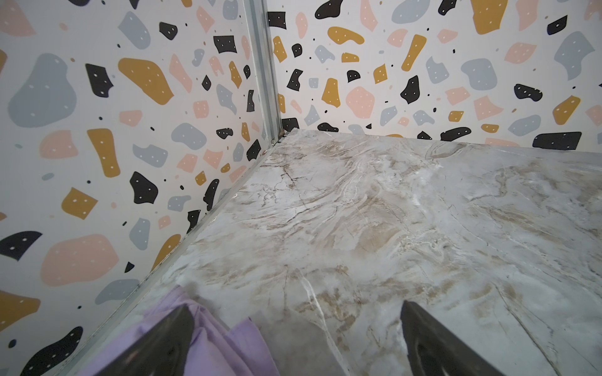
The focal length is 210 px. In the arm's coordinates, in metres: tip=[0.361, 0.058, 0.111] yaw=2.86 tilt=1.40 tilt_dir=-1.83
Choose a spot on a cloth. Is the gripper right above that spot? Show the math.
Cloth: pixel (224, 353)
Spot straight below the gripper: below the picture
Gap right in the picture ≈ -0.067 m
Gap up in the picture ≈ 0.023 m
Picture right, in the arm's axes = (cos(yaw), sin(yaw)) = (cos(2.86), sin(2.86)) = (-0.961, 0.278)
Picture up, in the arm's axes = (-sin(yaw), cos(yaw)) = (-0.278, -0.961)
Move = gap right · picture right + gap up · picture up = -0.067 · (-0.961, 0.278) + 0.023 · (-0.278, -0.961) = (0.058, -0.041) m
Goal = tip + move = (0.361, 0.058) + (0.058, -0.041) = (0.419, 0.017) m
Distance to move = √(0.058² + (-0.041)²) = 0.071 m
Lined up (within 0.02 m)? 0.071 ≥ 0.02, so no
